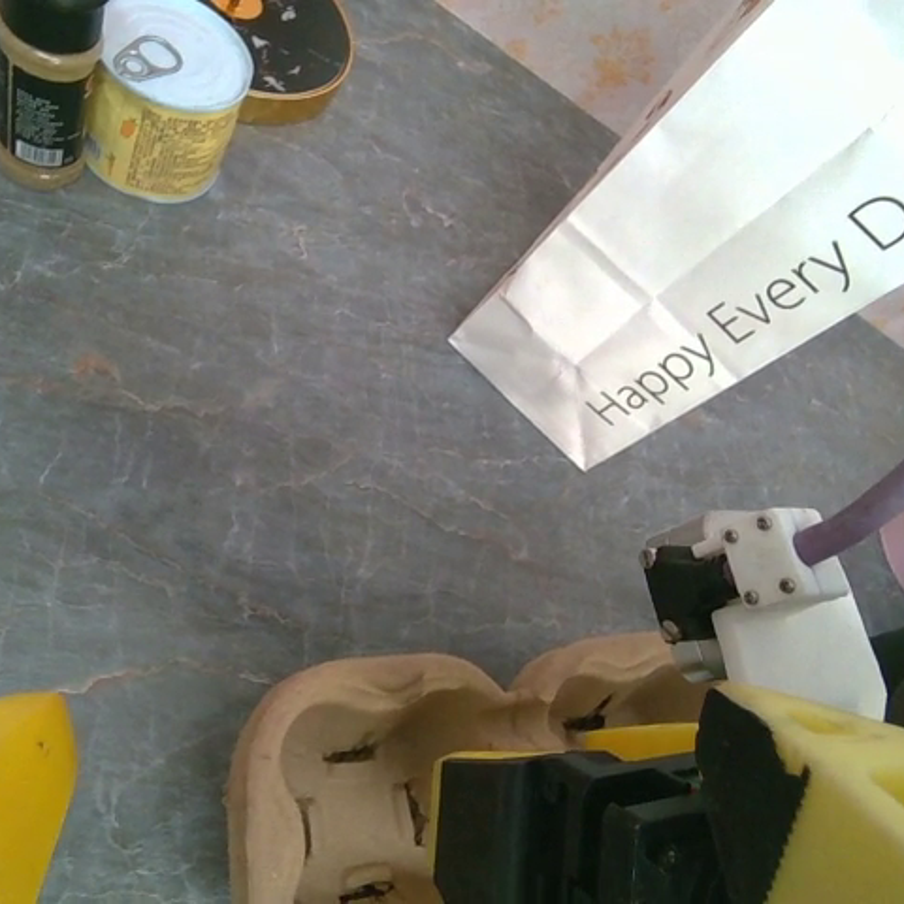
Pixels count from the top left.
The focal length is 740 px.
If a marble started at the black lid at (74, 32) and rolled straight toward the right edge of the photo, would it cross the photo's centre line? yes
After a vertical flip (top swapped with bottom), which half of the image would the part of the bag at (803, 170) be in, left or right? right
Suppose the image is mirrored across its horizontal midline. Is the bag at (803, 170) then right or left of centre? right
